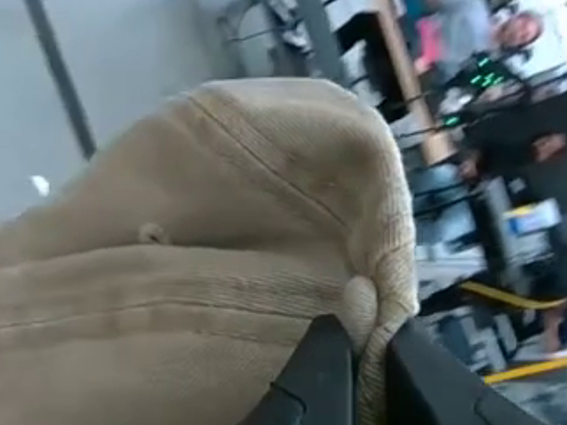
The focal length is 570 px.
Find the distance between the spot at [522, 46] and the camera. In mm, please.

~2852 mm

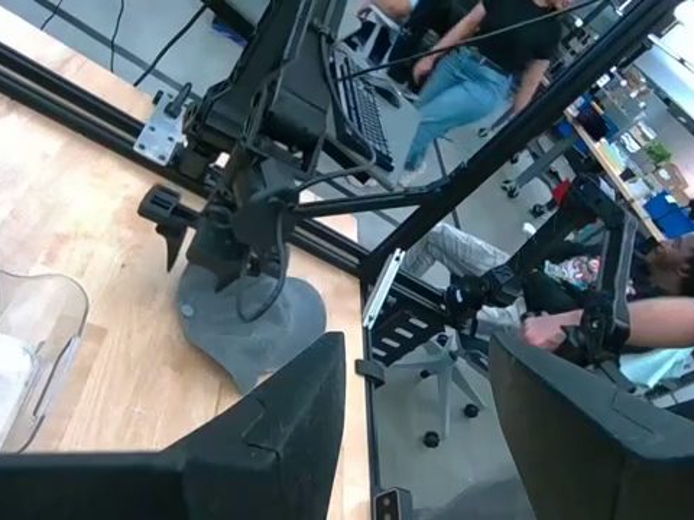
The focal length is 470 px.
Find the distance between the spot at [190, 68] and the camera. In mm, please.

~2635 mm

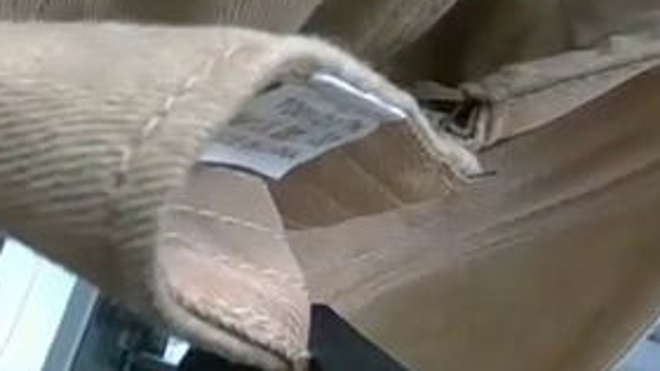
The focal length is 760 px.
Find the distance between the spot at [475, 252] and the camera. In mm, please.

~170 mm

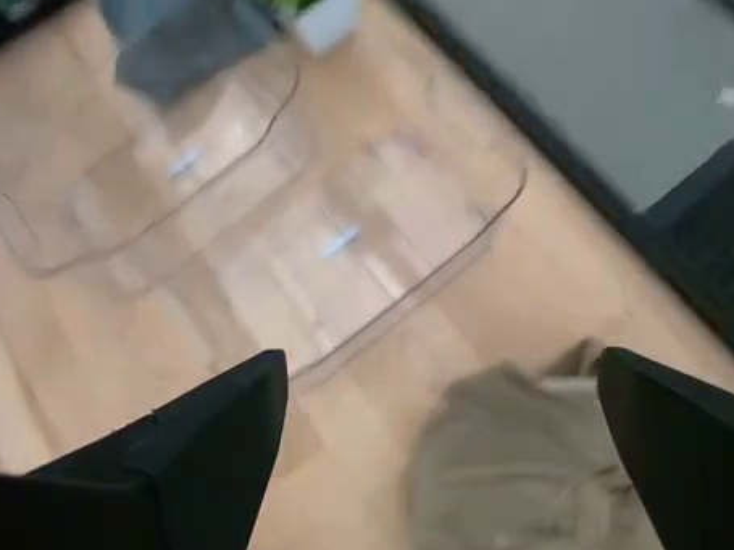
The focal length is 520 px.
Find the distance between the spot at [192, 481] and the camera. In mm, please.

~68 mm

